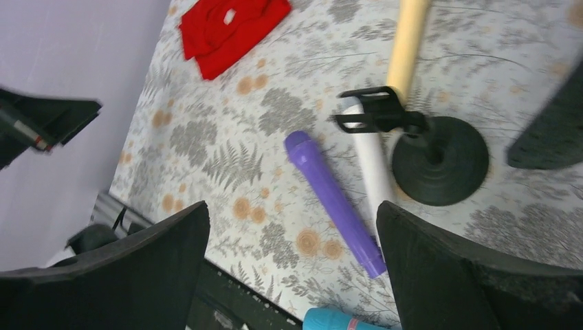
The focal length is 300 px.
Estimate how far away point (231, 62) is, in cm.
60.6
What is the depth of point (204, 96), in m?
0.644
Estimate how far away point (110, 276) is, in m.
0.069
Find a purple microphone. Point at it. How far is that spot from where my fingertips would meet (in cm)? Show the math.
Where the fingertips would meet: at (292, 205), depth ~ 14.9 cm
Purple microphone: at (306, 158), depth ~ 42.8 cm
Ahead = object depth - fingertip depth = 42.8 - 14.9 = 27.9 cm
Right of the fingertips ~ 1.9 cm
Down from the fingertips ~ -3.3 cm
Distance = sqrt(ahead**2 + right**2 + down**2) = sqrt(27.9**2 + 1.9**2 + (-3.3)**2) = 28.2 cm
